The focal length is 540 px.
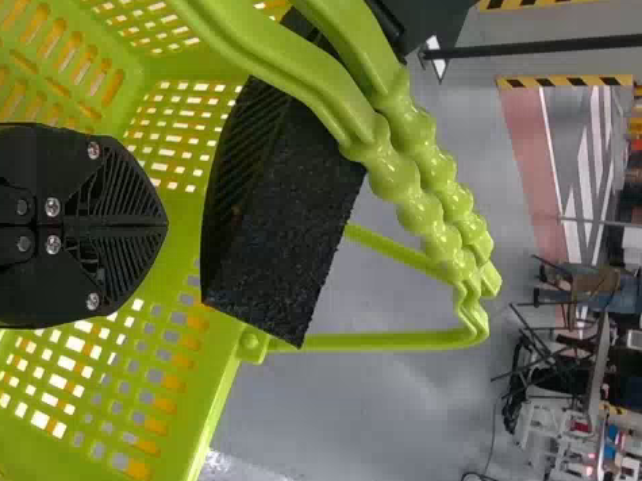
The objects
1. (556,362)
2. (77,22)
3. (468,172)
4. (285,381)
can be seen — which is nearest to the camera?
(77,22)

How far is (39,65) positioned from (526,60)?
10.953ft

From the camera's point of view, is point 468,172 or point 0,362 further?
point 468,172

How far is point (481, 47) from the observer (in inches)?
93.61

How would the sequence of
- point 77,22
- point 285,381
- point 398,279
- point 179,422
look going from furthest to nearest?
point 398,279
point 285,381
point 77,22
point 179,422

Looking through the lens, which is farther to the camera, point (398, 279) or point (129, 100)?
point (398, 279)

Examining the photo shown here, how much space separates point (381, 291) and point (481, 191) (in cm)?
146.0

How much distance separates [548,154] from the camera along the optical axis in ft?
16.378

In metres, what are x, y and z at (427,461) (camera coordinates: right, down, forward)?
(0.646, 1.340, 3.252)

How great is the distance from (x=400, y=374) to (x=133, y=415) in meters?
2.567

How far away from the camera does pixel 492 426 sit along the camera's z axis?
14.625 ft

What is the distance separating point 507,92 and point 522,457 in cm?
385.4

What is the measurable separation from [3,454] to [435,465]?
345.5cm

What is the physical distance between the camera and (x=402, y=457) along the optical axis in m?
2.894

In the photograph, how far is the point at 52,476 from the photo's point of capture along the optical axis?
30.3 centimetres

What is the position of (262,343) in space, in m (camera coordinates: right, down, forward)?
(-0.032, 0.057, 0.299)

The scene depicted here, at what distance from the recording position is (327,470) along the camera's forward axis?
224.5cm

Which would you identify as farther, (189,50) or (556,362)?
(556,362)

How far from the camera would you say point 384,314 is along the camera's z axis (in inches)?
99.54

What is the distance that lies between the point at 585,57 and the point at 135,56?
10.470ft

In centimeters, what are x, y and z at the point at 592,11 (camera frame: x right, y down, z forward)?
(142.2, -120.3, 271.9)

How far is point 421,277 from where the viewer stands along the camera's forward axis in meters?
2.845

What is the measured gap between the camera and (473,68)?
3.185 meters
